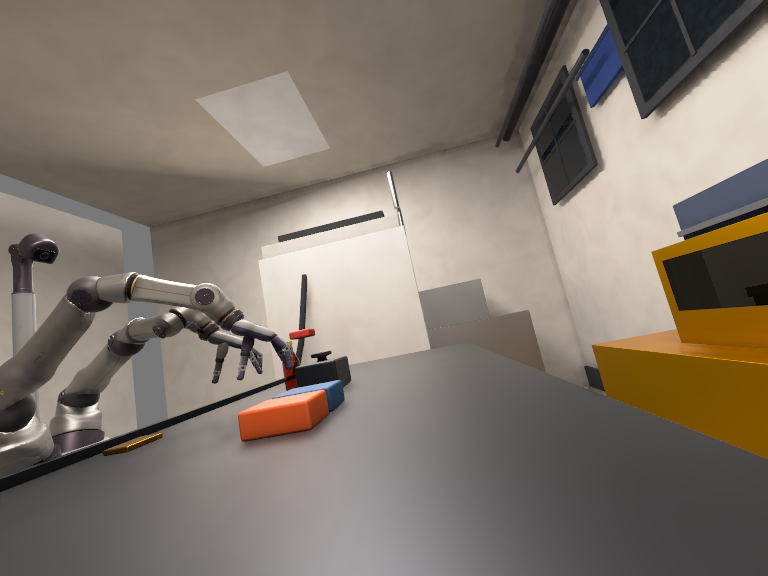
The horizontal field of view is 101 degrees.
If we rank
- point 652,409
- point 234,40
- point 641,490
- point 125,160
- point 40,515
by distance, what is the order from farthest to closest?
point 125,160
point 234,40
point 652,409
point 40,515
point 641,490

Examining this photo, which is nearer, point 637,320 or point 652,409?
point 652,409

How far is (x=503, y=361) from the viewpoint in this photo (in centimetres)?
85.2

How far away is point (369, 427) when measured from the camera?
47.8 centimetres

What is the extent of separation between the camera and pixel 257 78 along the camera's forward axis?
2.49 metres

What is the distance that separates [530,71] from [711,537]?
11.658 ft

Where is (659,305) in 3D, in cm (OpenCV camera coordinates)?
(193.9, 12.3, 224.0)

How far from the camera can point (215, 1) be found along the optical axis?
1.91m

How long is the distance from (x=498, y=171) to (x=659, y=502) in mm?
4238

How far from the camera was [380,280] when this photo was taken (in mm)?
2350

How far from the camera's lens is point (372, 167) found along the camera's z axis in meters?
4.13

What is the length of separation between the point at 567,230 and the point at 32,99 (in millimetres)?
4608

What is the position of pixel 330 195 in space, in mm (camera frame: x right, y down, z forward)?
(-705, -1220, 4195)

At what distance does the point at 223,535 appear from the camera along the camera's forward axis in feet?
0.83

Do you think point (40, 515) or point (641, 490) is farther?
point (40, 515)

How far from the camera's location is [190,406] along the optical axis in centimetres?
410.8

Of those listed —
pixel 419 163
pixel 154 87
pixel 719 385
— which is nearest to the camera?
pixel 719 385

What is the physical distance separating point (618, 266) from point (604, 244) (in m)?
0.23

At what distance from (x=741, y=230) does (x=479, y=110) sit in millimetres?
3031

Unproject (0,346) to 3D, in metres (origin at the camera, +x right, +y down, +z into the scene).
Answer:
(-3.646, 0.556, 3.025)

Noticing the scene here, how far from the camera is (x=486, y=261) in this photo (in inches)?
150.17

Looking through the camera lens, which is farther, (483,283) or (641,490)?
(483,283)

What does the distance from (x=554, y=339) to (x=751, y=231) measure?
2925mm
